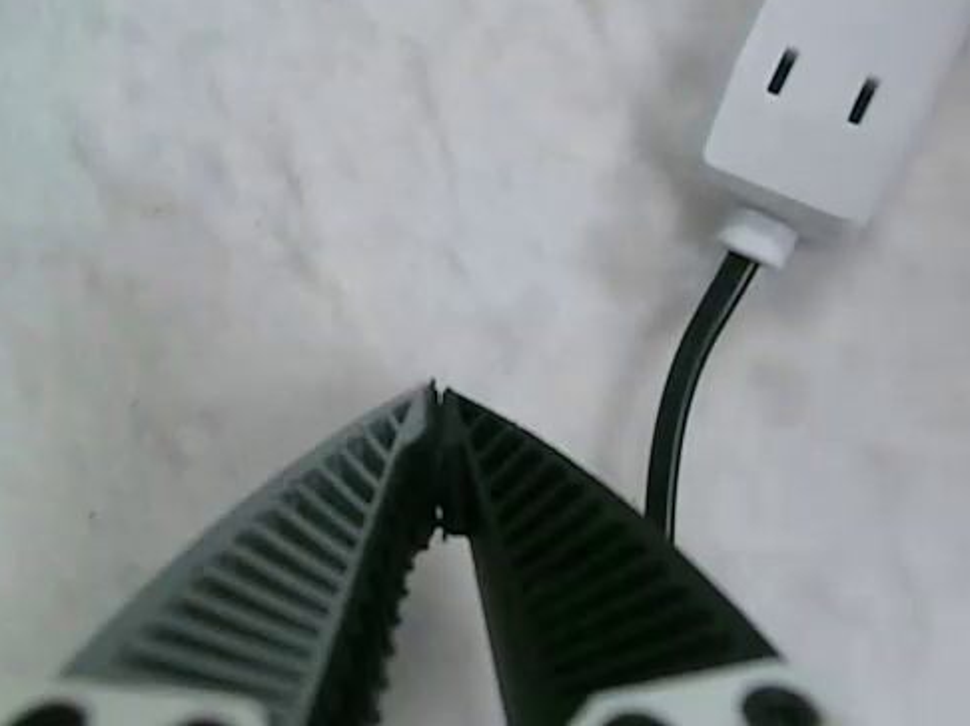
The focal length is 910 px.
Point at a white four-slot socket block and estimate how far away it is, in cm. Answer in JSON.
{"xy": [851, 48], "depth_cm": 12.0}
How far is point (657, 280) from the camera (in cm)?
14.1
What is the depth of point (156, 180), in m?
0.17
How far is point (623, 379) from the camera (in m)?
0.14
